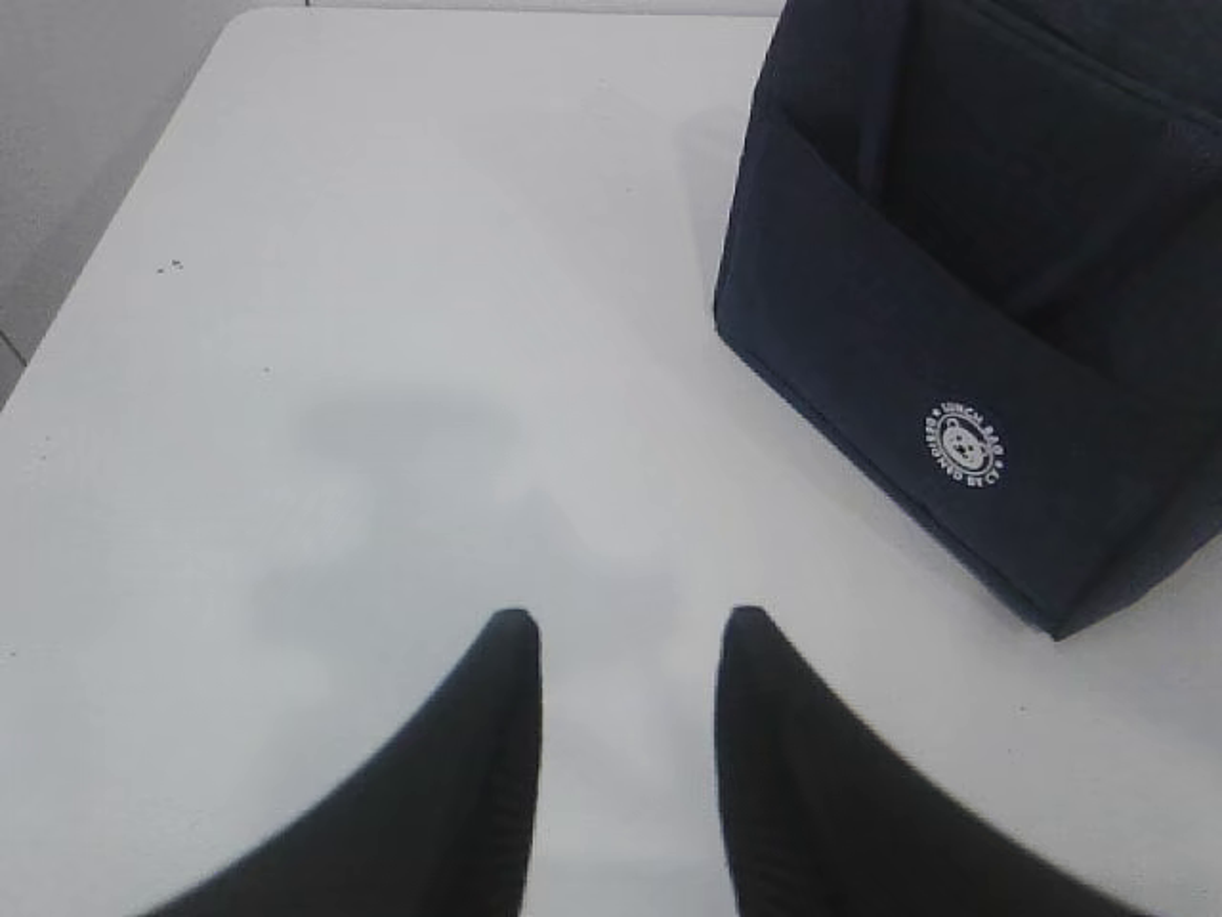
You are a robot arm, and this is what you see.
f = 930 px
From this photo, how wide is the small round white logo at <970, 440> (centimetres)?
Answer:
2.4 centimetres
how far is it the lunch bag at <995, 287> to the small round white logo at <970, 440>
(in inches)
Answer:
1.6 inches
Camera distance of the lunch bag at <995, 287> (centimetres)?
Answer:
22.4 centimetres
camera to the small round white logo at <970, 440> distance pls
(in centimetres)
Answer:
24.4 centimetres
